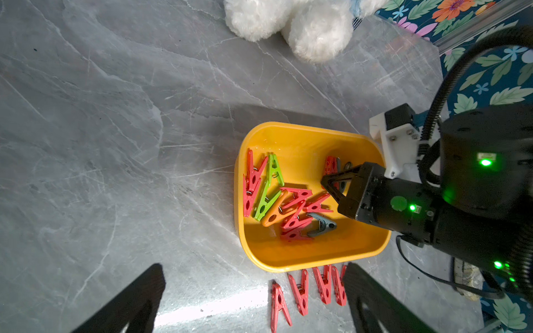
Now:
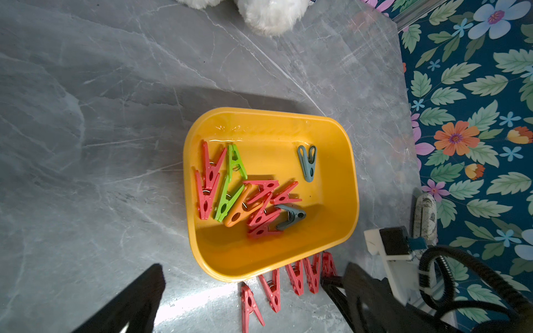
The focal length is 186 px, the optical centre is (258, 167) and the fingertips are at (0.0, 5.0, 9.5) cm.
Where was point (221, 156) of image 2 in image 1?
[262, 164]
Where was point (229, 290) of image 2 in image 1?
[261, 284]
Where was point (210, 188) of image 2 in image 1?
[252, 190]
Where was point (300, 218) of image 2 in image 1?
[330, 228]
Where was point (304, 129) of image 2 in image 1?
[338, 145]
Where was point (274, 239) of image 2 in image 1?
[305, 244]
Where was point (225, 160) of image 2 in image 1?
[266, 167]
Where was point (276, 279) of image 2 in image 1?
[304, 284]
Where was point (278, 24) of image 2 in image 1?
[323, 54]
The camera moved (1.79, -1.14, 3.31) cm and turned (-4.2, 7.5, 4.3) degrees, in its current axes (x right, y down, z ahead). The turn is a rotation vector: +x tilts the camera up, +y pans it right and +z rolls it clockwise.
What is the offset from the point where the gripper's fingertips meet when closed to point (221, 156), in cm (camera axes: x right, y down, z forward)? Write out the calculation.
Same point in image 1: (262, 164)
Lens distortion: small
Corrected for the turn = (262, 164) rotated by (4.2, -7.5, -4.3) degrees = (237, 151)
Disparity in x = 237 - 221 = 16 px
Pixels from centre = 237 - 258 = -21 px
Depth = (focal length * move right - pixels from centre * move ahead) / disparity = (186 * 1.79 - (-21) * 3.31) / 16 = (332.94 - (-69.51)) / 16 = 402.45 / 16 = 25.2 cm
Right of the camera ~ -5.0 cm
Down from the camera ~ -1.3 cm
From the fingertips = (right, down, depth) - fingertips = (-5.0, -1.3, 25.2) - (0.0, 5.0, 9.5) = (-5.0, -6.3, 15.7) cm
Between the fingers? no
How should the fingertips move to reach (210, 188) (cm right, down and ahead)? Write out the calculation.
Same point in image 1: (252, 190)
Lens distortion: small
Corrected for the turn = (252, 190) rotated by (4.2, -7.5, -4.3) degrees = (229, 178)
Disparity in x = 229 - 210 = 19 px
Pixels from centre = 229 - 258 = -29 px
Depth = (focal length * move right - pixels from centre * move ahead) / disparity = (186 * 1.79 - (-29) * 3.31) / 19 = (332.94 - (-95.99)) / 19 = 428.93 / 19 = 22.6 cm
Right of the camera ~ -5.8 cm
Down from the camera ~ 2.4 cm
From the fingertips = (right, down, depth) - fingertips = (-5.8, 2.4, 22.6) - (0.0, 5.0, 9.5) = (-5.8, -2.6, 13.1) cm
Between the fingers? no
